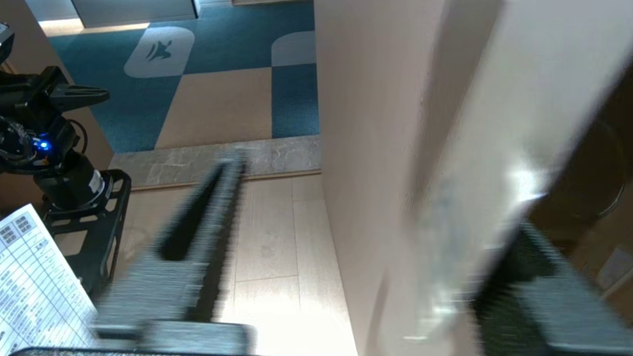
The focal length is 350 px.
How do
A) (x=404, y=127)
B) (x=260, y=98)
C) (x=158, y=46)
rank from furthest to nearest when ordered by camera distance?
(x=158, y=46) → (x=260, y=98) → (x=404, y=127)

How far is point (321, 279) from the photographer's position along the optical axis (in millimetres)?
1089

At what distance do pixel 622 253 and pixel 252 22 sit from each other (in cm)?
276.0

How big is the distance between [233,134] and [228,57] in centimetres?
79.0

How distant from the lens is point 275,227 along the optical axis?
1.251 meters

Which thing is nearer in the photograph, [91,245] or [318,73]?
[91,245]

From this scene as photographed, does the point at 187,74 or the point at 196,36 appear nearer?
the point at 187,74

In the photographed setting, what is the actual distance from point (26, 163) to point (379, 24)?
538mm

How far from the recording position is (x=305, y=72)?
6.463 feet

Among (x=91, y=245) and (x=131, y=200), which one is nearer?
(x=91, y=245)

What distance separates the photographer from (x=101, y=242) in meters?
0.570

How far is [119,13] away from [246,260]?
2.424m

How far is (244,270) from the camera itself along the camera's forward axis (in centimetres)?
113.8

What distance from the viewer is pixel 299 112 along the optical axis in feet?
5.586

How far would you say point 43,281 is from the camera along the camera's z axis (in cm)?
38.6

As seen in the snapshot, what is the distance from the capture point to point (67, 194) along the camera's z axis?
58.0cm

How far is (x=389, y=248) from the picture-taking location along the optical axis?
447mm

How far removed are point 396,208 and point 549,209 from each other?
0.261m

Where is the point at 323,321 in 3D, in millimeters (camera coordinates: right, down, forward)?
(17, 409, 991)

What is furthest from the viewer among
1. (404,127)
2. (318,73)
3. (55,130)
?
(318,73)

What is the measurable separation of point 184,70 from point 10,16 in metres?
1.038

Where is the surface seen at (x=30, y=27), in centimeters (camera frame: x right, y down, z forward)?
(-95.4, -50.3, 114.8)

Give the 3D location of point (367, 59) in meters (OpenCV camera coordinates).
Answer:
(0.062, -0.146, 0.434)
